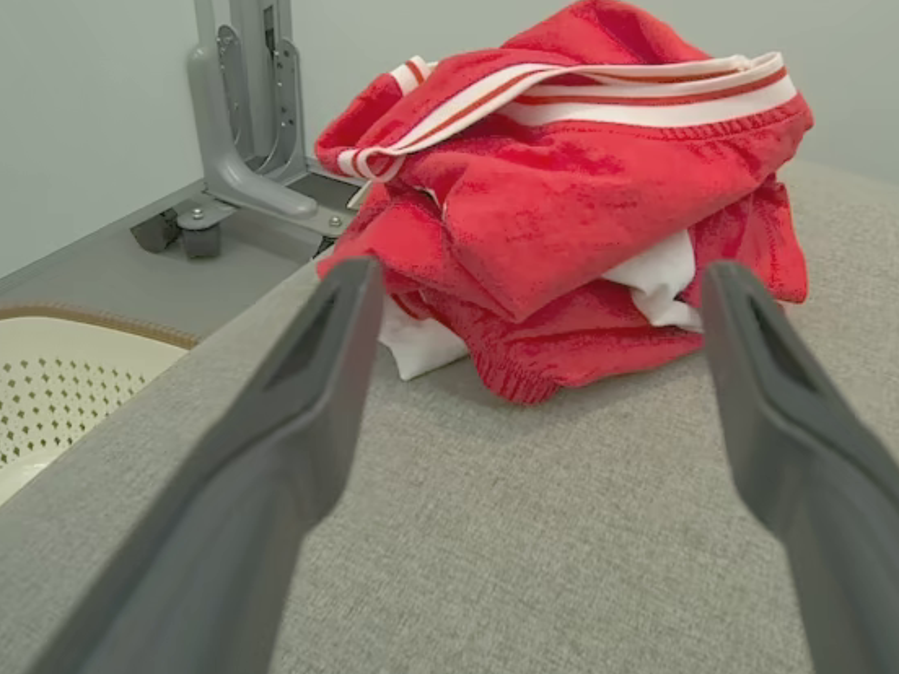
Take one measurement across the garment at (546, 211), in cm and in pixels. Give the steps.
Real size ≈ 12.8 cm
Edge pixels: (491, 48), (604, 379)
Size in pixels = √((604 - 491)² + (379 - 48)²) = 350 px
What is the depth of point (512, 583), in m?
0.236
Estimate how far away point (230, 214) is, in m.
1.025
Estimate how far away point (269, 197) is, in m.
0.994
